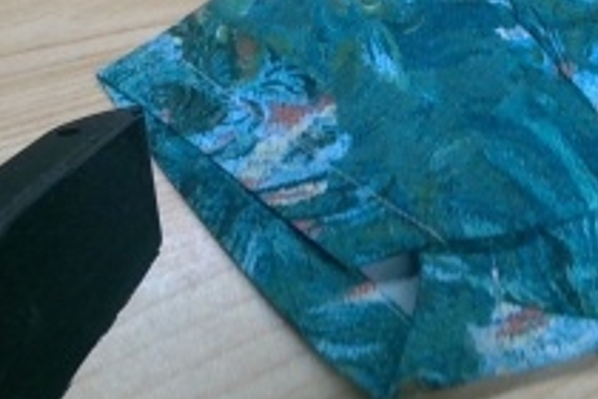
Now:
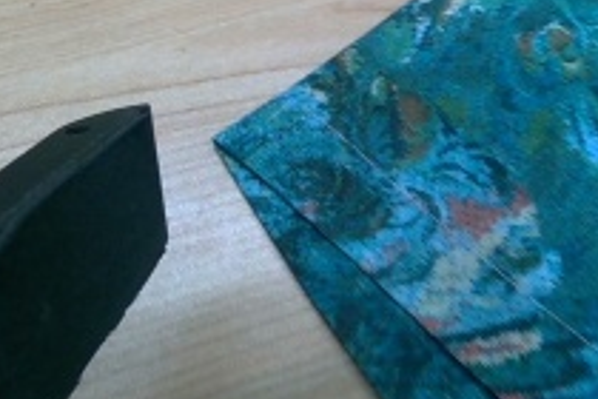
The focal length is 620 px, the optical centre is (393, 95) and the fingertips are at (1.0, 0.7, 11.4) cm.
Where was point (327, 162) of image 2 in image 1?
[180, 84]
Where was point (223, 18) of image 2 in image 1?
out of view
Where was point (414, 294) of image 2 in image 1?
[238, 165]
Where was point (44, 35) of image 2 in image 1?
out of view
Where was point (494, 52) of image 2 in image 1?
[313, 3]
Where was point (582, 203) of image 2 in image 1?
[371, 100]
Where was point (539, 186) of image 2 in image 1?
[340, 91]
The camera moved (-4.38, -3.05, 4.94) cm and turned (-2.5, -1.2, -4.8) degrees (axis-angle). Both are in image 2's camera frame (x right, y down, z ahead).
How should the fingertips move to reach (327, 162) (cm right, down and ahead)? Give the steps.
Same point in image 1: (180, 84)
Lens distortion: small
Without the rotation = (180, 84) rotated by (2.5, 1.2, 4.8) degrees = (197, 40)
Disparity in x = 197 - 327 = -130 px
Pixels from centre = 197 - 393 = -196 px
Depth = (focal length * move right - pixels from centre * move ahead) / disparity = (620 * (-4.38) - (-196) * 4.94) / (-130) = (-2715.6 - (-968.24)) / (-130) = -1747.36 / (-130) = 13.4 cm
Right of the camera = (x - centre x) * depth / focal length = (327 - 393) * 13.4 / 620 = -1.4 cm
Down from the camera = (y - centre y) * depth / focal length = (162 - 95) * 13.4 / 620 = 1.4 cm
Offset = (right, down, depth) - fingertips = (-1.4, 1.4, 13.4) - (1.0, 0.7, 11.4) = (-2.4, 0.7, 2.0) cm
Is that point where the fingertips would close? no
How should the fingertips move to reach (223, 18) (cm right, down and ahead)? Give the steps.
Same point in image 1: out of view, so can't triangulate
Depth: about 15.2 cm
Right of the camera = (x - centre x) * depth / focal length = (223 - 393) * 15.2 / 620 = -4.2 cm
Down from the camera = (y - centre y) * depth / focal length = (18 - 95) * 15.2 / 620 = -1.9 cm
Offset = (right, down, depth) - fingertips = (-4.2, -1.9, 15.2) - (1.0, 0.7, 11.4) = (-5.2, -2.6, 3.8) cm
Is that point where the fingertips would close? no
